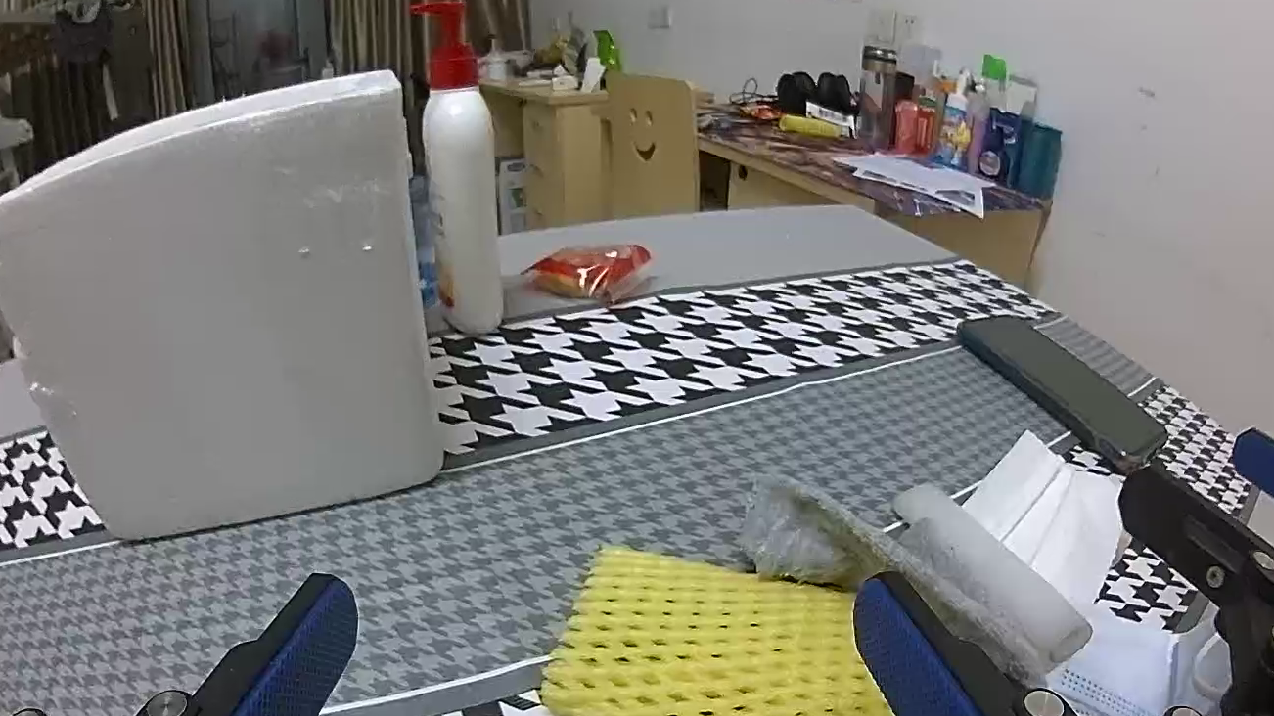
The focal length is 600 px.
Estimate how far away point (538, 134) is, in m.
1.831
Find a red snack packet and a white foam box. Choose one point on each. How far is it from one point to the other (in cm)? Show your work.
Red snack packet: pixel (607, 274), depth ~ 38.4 cm
White foam box: pixel (204, 288), depth ~ 16.6 cm
Gap across the image ~ 14.2 cm
Depth gap = 38.4 - 16.6 = 21.8 cm
Total distance = sqrt(gap across the image**2 + depth gap**2) = sqrt(14.2**2 + 21.8**2) = 26.0 cm
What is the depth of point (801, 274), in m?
0.449
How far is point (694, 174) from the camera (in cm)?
105.6
